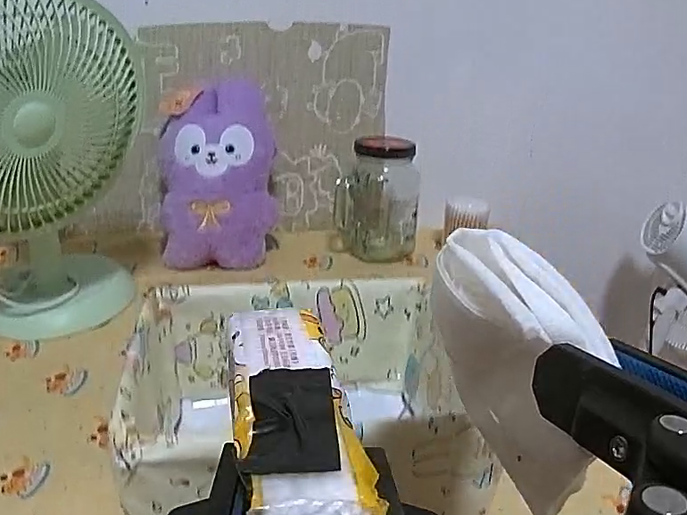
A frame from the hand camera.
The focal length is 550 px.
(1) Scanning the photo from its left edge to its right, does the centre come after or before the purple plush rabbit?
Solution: after
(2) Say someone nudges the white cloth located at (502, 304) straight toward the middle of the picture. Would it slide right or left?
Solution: left
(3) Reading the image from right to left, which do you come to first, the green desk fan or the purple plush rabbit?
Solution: the purple plush rabbit
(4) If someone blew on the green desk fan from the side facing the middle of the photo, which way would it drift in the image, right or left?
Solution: left
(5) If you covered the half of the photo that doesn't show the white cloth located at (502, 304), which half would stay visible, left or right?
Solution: right
